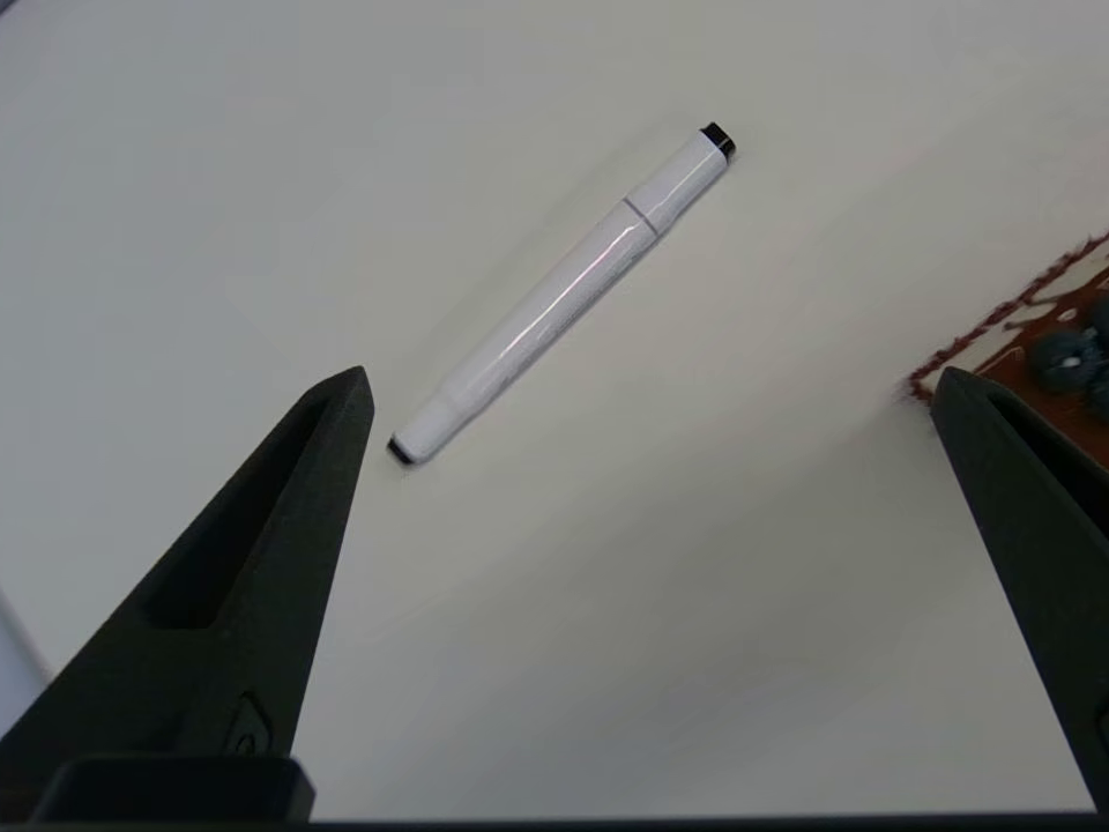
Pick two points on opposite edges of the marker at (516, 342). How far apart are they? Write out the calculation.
Physical size ≈ 15.5 cm
Endpoints: (400, 459), (725, 134)
Size in pixels = √((725 − 400)² + (459 − 134)²) = 460 px
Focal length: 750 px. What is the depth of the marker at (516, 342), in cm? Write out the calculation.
Depth = focal length × physical size / size in pixels = 750 × 15.5 / 460 = 25.3 cm
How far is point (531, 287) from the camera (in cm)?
26.2
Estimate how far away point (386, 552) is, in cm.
27.6
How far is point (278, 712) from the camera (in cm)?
8.2
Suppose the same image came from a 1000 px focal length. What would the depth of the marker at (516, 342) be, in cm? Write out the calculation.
Depth = focal length × physical size / size in pixels = 1000 × 15.5 / 460 = 33.7 cm
